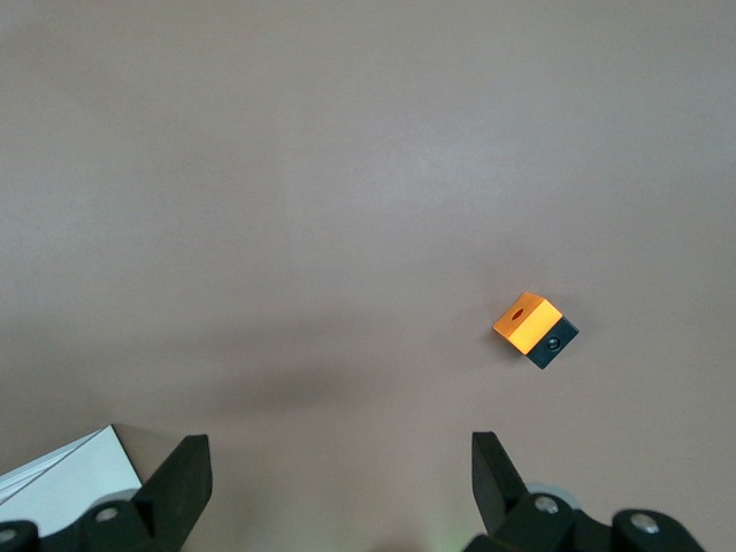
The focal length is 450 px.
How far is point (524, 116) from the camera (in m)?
0.62
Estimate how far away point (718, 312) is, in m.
0.65
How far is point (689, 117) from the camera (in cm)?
62.2
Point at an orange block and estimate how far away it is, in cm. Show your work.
Location: (533, 315)
Edges: (508, 341), (547, 300)
Size in the image = √((547 - 508)² + (341 - 300)²) = 57 px
True size ≈ 7.3 cm
Depth = focal length · true size / size in the image = 450 · 7.3 / 57 = 57.6 cm
